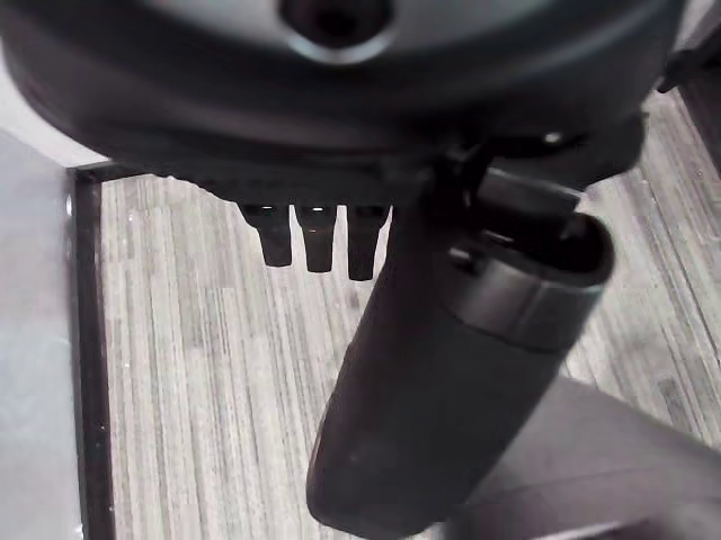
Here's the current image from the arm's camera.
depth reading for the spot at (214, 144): 54 mm.
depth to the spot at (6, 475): 432 mm.
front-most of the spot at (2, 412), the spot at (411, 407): The spot at (411, 407).
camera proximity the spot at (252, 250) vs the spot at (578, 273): The spot at (578, 273).
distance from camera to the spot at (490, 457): 89 mm.
